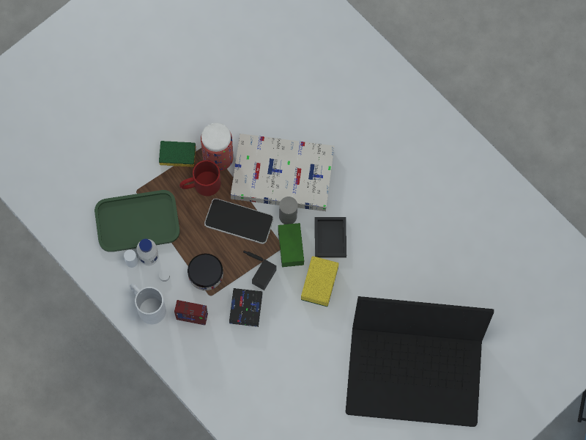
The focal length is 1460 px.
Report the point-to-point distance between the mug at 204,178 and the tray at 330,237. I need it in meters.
About 0.34 meters.
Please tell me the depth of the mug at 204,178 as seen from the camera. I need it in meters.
About 3.61 meters.
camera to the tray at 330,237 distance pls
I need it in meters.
About 3.57 meters.
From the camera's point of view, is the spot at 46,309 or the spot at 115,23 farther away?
The spot at 46,309.
